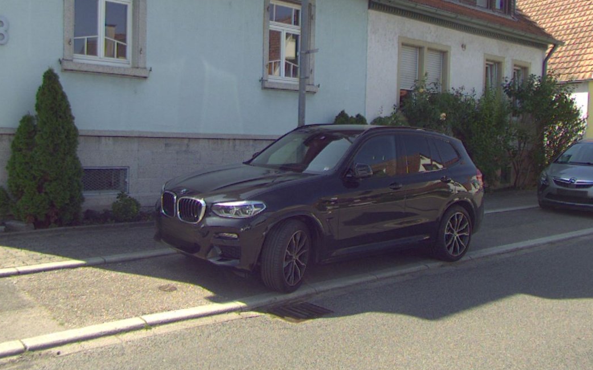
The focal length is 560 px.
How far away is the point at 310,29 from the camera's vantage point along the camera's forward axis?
11952 millimetres

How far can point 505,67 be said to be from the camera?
17955 millimetres

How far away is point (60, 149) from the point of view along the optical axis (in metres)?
7.61

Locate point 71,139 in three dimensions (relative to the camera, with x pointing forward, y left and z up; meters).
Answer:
(7.83, 3.30, 0.63)

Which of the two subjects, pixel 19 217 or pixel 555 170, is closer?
pixel 19 217

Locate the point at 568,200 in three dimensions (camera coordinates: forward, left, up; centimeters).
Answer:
(1280, -564, -28)

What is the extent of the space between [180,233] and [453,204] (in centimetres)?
381

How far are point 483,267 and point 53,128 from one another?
5882 millimetres

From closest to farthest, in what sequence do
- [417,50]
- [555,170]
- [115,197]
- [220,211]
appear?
[220,211] → [115,197] → [555,170] → [417,50]

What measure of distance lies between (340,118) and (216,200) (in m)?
6.92

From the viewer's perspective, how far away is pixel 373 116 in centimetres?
1348

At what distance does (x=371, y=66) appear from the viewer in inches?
530

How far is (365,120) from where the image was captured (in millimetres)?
13459

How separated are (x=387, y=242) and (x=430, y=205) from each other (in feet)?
2.46

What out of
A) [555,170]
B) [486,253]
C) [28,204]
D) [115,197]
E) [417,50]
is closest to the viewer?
[28,204]

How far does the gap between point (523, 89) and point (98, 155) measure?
47.7 feet

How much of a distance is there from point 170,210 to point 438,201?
140 inches

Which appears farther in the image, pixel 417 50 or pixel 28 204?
pixel 417 50

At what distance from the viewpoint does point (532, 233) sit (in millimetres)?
9721

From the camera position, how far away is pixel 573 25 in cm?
2322

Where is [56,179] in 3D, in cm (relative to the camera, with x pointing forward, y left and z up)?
(745, 336, 6)

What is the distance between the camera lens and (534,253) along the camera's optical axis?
8267 millimetres

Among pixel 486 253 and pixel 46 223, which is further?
pixel 486 253
